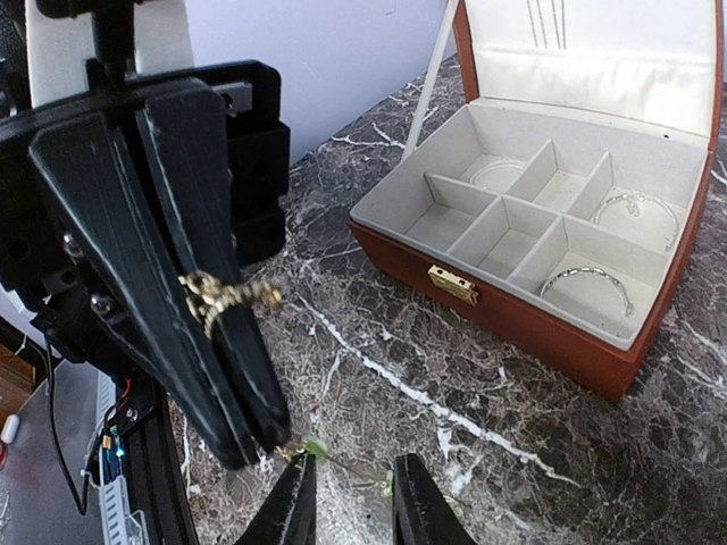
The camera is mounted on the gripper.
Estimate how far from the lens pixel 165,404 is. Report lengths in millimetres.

Its depth is about 356 millimetres.

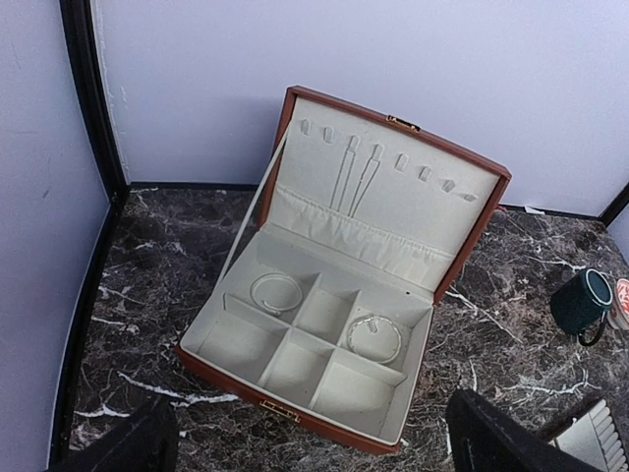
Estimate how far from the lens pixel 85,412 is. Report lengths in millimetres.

Its depth is about 277 millimetres.

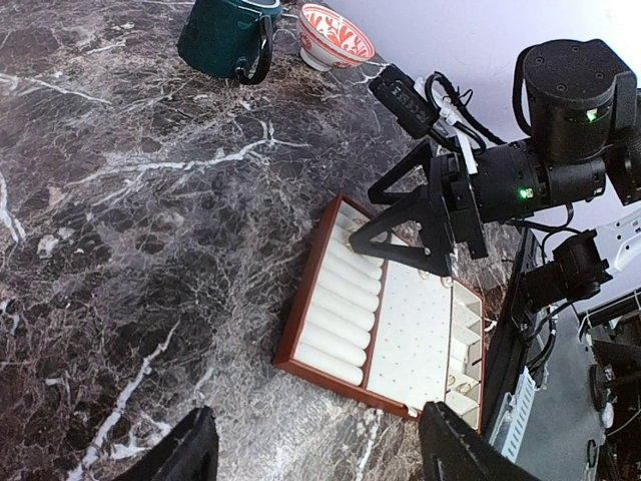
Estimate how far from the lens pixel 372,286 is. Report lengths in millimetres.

Its depth is about 269 millimetres.

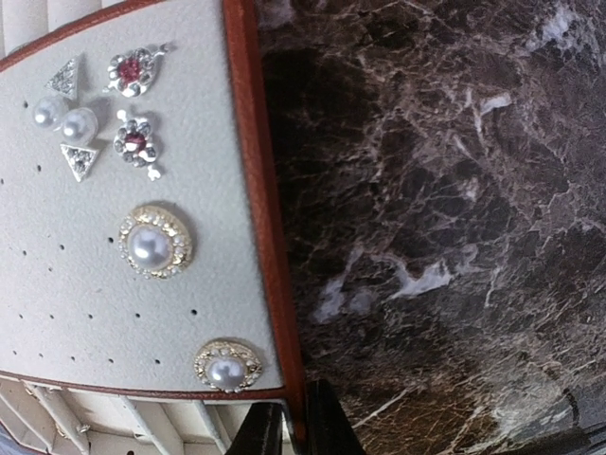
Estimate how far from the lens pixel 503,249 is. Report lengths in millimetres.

Its depth is about 86 millimetres.

